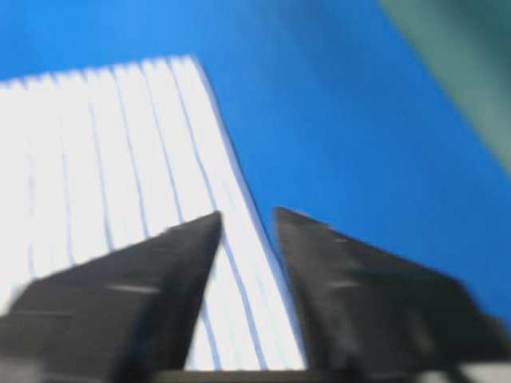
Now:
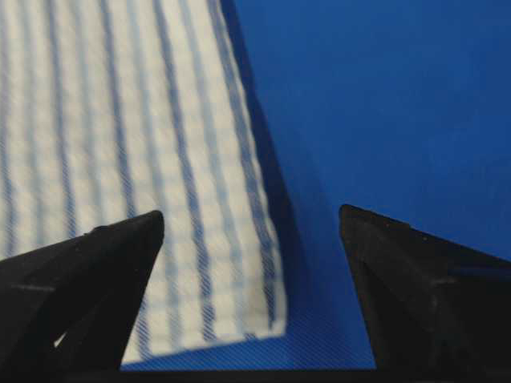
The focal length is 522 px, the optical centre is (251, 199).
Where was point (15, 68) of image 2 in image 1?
out of view
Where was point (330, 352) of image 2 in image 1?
out of view
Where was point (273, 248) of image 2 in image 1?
out of view
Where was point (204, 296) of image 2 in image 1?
out of view
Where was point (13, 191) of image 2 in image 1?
out of view
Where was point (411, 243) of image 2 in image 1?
on the gripper
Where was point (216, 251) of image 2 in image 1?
out of view
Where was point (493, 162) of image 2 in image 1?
out of view
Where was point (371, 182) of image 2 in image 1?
out of view
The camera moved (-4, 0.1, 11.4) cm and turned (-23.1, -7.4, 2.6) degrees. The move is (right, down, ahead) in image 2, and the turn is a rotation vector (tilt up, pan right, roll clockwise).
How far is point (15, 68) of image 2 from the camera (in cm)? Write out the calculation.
In image 1: out of view, so can't triangulate
Depth ≈ 24.5 cm
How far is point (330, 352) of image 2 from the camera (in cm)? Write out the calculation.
In image 1: out of view, so can't triangulate
Depth ≈ 19.3 cm
